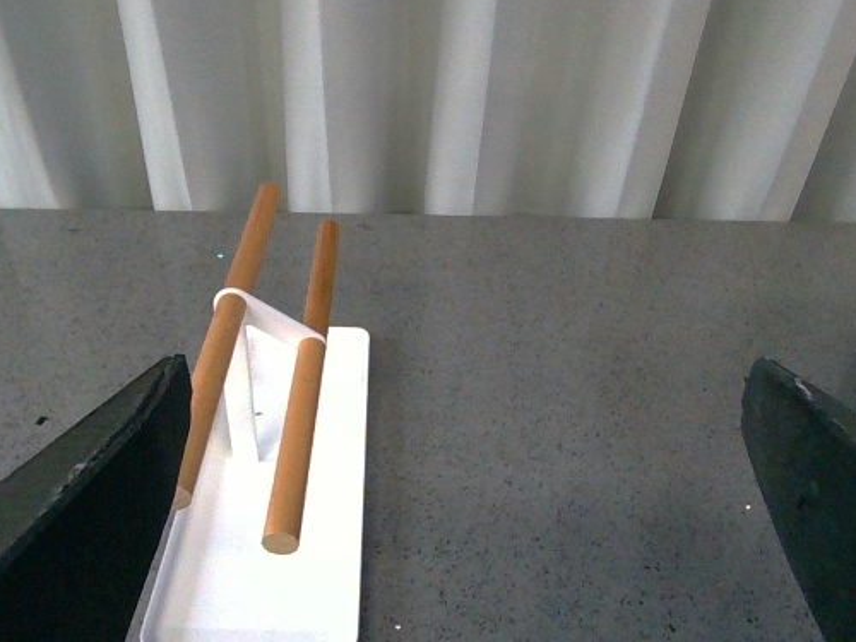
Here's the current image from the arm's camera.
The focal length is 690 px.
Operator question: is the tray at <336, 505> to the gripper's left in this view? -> Yep
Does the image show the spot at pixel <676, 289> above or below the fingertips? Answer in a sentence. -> In the image, the spot at pixel <676, 289> is above the fingertips.
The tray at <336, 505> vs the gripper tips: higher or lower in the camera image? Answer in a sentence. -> In the camera image, the tray at <336, 505> appears lower than the gripper tips.
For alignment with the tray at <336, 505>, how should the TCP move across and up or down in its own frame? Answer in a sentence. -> The sideways and vertical offset from the gripper's axis to the tray at <336, 505> is 1.7in to the left and 10.4in down.
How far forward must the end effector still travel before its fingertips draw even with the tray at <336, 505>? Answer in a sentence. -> The tray at <336, 505> lies ahead of the gripper tips, along the gripper axis, by 7.5in.
